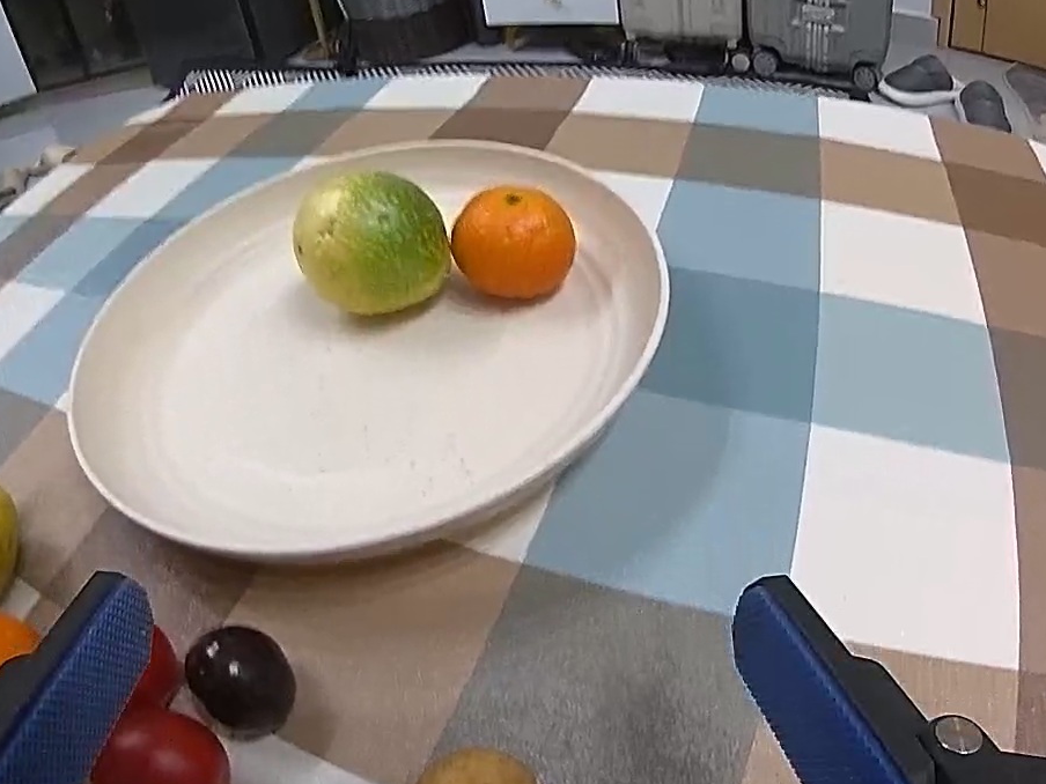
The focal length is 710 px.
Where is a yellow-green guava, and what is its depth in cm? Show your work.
Location: (370, 243)
Edge pixels: (293, 254), (445, 229)
Apparent span = √((445 - 293)² + (254 - 229)²) = 154 px
Physical span ≈ 4.9 cm
Distance = focal length · physical span / apparent span = 710 · 4.9 / 154 = 22.6 cm
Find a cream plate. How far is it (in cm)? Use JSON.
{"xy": [295, 445], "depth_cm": 21.1}
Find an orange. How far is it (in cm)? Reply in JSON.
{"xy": [512, 243], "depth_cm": 21.8}
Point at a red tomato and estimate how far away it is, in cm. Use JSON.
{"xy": [162, 769], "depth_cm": 12.1}
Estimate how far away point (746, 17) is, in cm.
136.9
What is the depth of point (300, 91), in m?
0.454
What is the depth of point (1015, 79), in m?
1.301
